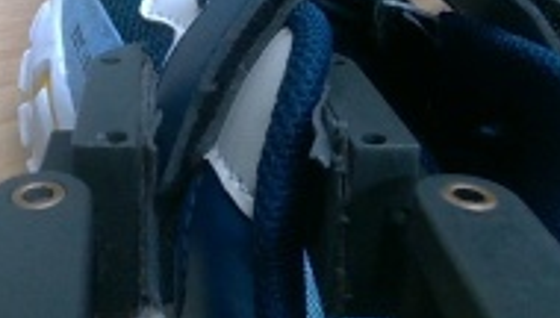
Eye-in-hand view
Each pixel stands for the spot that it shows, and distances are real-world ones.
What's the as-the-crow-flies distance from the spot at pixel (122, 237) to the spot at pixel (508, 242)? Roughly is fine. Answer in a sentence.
A string stretched from the spot at pixel (122, 237) to the spot at pixel (508, 242) would measure 4 centimeters.
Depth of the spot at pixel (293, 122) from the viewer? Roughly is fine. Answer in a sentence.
From the viewpoint of this photo, the spot at pixel (293, 122) is 9 centimeters away.
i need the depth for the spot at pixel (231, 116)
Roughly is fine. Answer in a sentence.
The camera sees the spot at pixel (231, 116) at a depth of 9 centimeters.
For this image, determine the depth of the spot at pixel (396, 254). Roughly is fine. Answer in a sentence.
The spot at pixel (396, 254) appears at a camera distance of 8 centimeters.
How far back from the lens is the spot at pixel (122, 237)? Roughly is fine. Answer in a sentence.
Along the camera's viewing axis, the spot at pixel (122, 237) is 8 centimeters out.
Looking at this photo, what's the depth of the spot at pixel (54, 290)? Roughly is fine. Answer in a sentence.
The spot at pixel (54, 290) appears at a camera distance of 6 centimeters.
